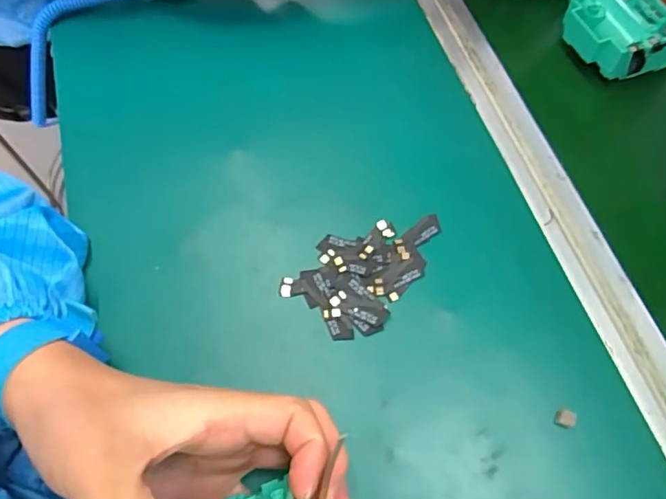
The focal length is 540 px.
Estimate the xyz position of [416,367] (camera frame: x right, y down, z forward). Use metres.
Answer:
(0.049, 0.069, 0.314)

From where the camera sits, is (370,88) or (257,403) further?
(370,88)

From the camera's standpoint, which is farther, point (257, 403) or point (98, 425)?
point (257, 403)

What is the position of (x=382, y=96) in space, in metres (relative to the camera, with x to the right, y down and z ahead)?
(0.039, -0.120, 0.419)

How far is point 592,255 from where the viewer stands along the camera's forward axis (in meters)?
0.349

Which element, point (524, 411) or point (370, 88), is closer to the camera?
point (524, 411)

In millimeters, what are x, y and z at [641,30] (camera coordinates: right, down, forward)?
(229, -162, 393)

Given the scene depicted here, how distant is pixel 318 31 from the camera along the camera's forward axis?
0.448 m

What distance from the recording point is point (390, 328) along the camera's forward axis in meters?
0.326

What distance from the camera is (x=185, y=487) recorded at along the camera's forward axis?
10.27 inches

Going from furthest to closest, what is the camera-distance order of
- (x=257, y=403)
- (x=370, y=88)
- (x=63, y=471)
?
(x=370, y=88)
(x=257, y=403)
(x=63, y=471)

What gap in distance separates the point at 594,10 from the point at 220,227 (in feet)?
1.072

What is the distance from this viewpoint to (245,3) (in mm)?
464

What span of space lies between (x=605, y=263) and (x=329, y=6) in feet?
0.998

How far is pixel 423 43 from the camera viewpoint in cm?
44.3

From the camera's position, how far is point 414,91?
420 millimetres

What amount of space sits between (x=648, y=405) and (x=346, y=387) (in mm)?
173

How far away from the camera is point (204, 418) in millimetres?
224

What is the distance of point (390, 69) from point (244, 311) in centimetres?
23.2

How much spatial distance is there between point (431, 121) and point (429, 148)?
2.6 cm

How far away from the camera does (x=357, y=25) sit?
453mm

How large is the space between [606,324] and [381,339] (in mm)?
138

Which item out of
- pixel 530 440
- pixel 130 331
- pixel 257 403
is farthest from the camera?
pixel 130 331
